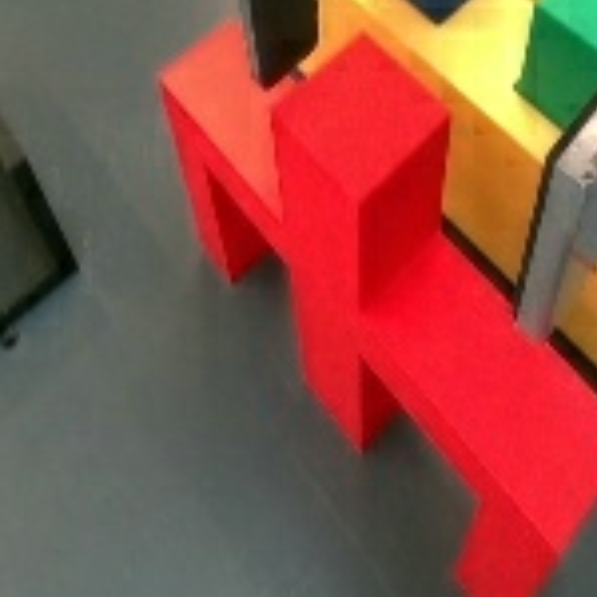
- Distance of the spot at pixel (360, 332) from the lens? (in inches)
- 6.4in
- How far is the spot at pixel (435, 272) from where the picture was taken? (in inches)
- 6.3in
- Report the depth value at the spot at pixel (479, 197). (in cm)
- 22.3cm
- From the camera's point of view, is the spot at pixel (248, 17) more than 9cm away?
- Yes
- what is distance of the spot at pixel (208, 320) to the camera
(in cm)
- 24.1cm
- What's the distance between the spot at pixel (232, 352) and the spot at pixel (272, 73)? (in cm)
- 8.2cm
